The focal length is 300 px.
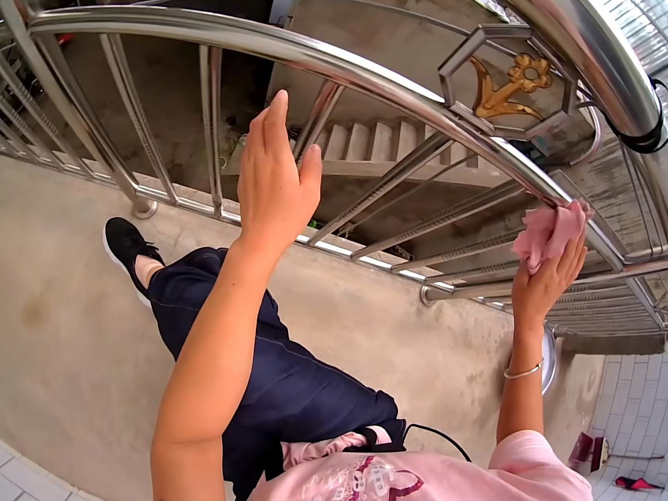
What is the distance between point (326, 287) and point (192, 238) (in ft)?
1.444

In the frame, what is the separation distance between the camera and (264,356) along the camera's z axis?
0.997 ft

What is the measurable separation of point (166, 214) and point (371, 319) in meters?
0.749

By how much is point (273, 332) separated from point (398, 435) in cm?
29.1

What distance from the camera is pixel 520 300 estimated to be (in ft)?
1.159

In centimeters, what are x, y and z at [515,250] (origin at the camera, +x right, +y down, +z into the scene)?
(25.4, -0.1, 36.5)

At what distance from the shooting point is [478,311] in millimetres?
1151

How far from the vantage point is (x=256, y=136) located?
0.261 m

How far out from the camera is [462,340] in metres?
1.109

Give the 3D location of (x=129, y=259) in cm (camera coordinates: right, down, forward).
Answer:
(-42.4, 1.8, 52.4)

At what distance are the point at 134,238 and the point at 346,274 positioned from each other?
0.646m

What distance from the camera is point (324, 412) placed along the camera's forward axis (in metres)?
0.354

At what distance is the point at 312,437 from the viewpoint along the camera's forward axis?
0.370 m

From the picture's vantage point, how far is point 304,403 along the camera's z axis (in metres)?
0.330

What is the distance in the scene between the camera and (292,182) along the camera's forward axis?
0.846 ft

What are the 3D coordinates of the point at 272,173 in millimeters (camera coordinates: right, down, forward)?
(-52, -67, 250)
